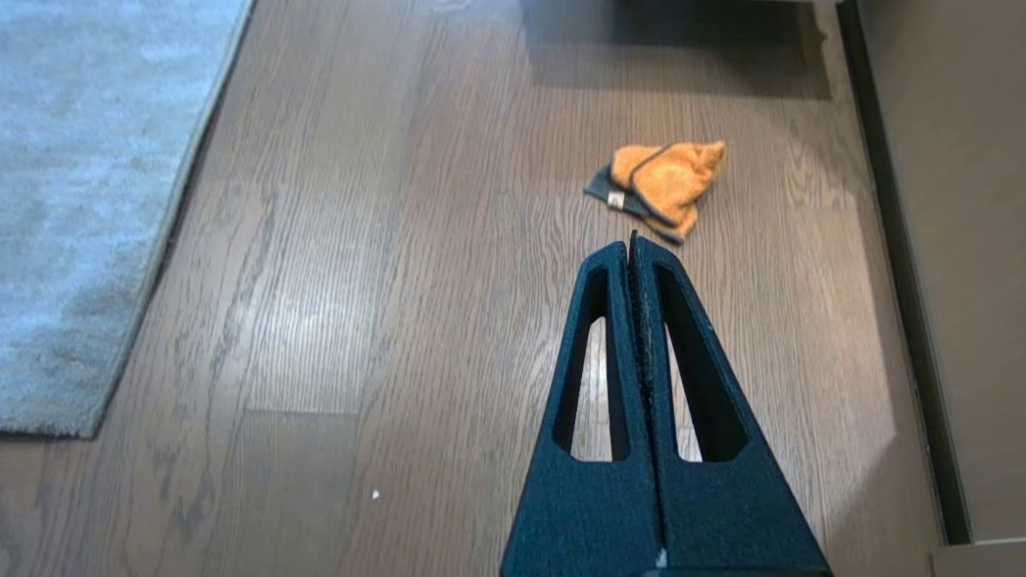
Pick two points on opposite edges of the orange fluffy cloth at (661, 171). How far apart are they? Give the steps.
Real size ≈ 12.0 cm
Edges: (622, 148), (701, 194)
Apparent size = √((701 - 622)² + (194 - 148)²) = 91 px
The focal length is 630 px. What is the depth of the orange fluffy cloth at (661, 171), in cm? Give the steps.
Distance = focal length × real size / apparent size = 630 × 12.0 / 91 = 83.1 cm
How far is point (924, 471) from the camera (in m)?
0.69
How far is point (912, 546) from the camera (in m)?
0.66
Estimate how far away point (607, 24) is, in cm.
97.1
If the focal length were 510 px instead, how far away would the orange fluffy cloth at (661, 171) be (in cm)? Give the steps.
Distance = focal length × real size / apparent size = 510 × 12.0 / 91 = 67.3 cm
